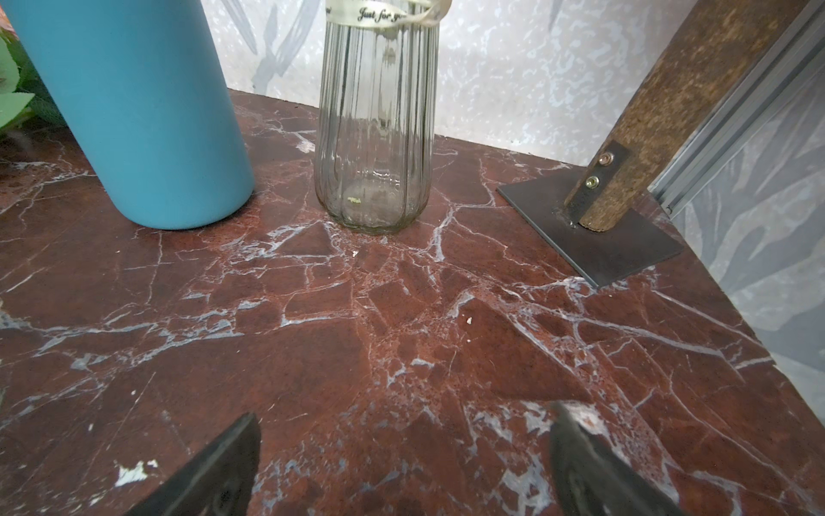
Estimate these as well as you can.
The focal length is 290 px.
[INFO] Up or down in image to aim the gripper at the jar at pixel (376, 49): Up
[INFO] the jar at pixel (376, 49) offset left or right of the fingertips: Left: 1.7 cm
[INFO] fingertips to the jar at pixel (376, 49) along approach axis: 13.5 cm
